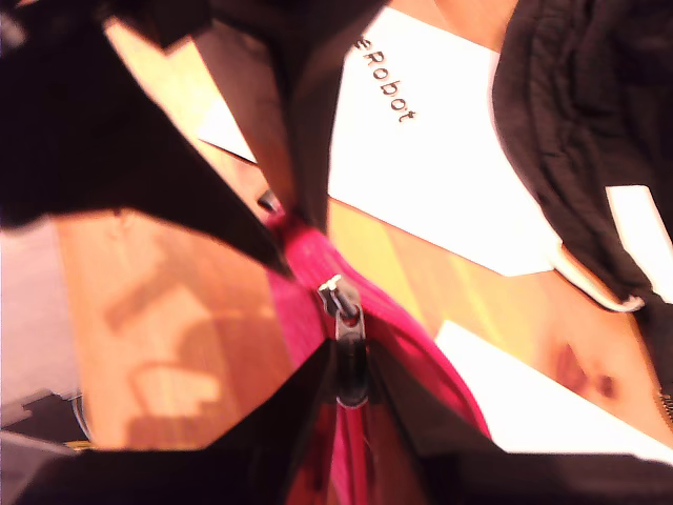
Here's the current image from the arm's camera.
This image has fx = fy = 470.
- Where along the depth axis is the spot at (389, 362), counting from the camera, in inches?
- 4.5 inches or so.
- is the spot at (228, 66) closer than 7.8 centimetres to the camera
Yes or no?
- no
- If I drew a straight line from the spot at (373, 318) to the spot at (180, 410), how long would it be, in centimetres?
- Estimated: 22.1 centimetres.
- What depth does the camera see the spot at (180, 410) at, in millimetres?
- Its depth is about 303 millimetres.
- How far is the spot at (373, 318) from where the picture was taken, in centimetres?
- Maybe 13.1 centimetres.
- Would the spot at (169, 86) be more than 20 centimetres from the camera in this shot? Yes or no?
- yes
